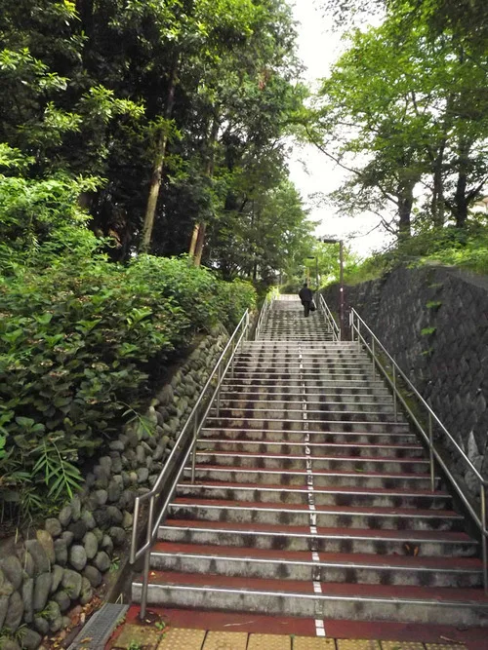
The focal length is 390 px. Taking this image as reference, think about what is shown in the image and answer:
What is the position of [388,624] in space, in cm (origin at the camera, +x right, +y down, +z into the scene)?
(107, 220, 288)

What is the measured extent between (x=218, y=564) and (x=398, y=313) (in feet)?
21.8

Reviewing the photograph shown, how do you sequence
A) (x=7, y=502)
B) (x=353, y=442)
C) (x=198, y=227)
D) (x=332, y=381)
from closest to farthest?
(x=7, y=502) → (x=353, y=442) → (x=332, y=381) → (x=198, y=227)

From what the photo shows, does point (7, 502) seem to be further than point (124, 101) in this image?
No

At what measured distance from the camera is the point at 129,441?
159 inches

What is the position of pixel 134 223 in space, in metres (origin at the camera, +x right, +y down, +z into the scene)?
(-3.03, -2.80, 10.81)

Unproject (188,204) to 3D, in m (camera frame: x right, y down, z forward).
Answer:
(-1.48, -3.26, 10.55)

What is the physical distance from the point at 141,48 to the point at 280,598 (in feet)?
33.7

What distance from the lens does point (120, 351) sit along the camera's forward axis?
366cm

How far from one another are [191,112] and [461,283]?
28.6 feet

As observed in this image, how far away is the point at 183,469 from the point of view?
4344 mm

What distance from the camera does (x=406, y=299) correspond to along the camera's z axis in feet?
26.7

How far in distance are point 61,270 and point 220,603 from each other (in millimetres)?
3648

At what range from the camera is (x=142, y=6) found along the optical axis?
24.4 feet

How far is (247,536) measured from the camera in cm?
364

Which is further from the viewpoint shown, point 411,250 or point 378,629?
point 411,250

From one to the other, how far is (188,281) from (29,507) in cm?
428

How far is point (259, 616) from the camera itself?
2.98 meters

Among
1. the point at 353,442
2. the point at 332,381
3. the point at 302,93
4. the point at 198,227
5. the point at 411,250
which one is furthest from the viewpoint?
the point at 302,93

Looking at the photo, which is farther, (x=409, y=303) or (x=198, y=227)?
(x=198, y=227)

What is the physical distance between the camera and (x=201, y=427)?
519cm

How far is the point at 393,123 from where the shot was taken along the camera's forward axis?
11477 millimetres

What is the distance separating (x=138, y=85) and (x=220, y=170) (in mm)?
4253
